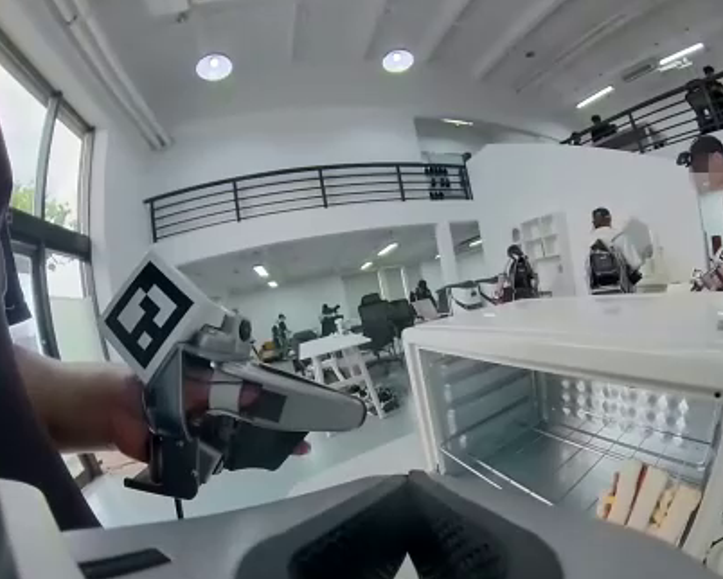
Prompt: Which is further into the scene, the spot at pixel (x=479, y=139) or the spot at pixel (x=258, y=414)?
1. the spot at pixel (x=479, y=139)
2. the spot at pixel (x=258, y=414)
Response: 1

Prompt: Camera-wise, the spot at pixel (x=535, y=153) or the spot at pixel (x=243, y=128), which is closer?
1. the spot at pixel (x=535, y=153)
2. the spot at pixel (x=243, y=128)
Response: 1

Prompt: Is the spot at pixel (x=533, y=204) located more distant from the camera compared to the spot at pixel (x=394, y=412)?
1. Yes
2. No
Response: 1

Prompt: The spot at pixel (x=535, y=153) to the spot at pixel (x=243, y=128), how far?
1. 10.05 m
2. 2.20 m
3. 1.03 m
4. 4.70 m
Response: 4

